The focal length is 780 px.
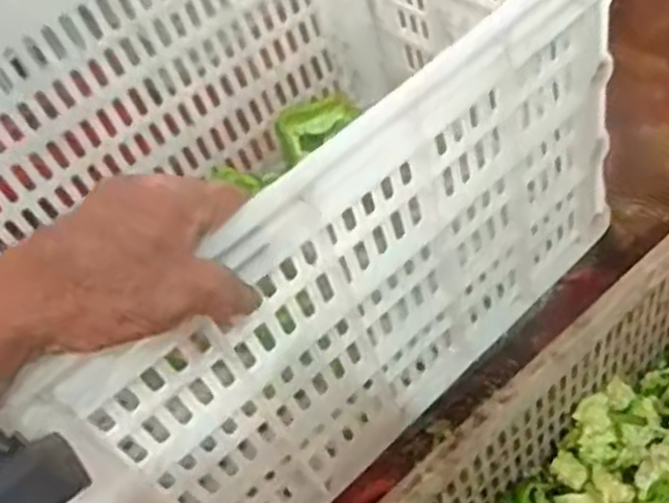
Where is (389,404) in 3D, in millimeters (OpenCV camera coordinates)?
(44, 122, 618)

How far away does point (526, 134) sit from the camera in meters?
0.57

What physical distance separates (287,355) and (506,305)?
0.777ft

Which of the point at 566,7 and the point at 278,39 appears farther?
the point at 278,39

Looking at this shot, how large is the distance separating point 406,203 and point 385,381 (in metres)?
0.15

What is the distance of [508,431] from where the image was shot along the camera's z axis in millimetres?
673

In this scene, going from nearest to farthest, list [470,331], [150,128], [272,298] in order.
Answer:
[272,298] < [470,331] < [150,128]

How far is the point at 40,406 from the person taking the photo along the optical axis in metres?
0.41

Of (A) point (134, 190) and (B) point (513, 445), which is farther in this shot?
(B) point (513, 445)

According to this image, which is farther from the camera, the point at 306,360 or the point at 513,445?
the point at 513,445

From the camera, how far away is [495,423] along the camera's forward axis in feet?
2.12

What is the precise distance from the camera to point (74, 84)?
0.71m

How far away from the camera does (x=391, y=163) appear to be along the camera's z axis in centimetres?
47.8

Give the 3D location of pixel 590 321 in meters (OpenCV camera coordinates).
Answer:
(0.227, 0.061, 0.667)

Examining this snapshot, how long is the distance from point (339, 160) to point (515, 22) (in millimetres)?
147

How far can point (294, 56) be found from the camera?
0.83 meters

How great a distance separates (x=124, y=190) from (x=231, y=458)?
0.661 feet

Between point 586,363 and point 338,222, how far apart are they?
1.105ft

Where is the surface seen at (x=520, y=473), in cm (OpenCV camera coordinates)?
(18.6, 22.3, 74.8)

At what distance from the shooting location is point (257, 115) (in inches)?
32.72

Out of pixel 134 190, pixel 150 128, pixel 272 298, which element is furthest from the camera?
pixel 150 128

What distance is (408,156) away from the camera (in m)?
0.49

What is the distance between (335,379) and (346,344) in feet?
0.10
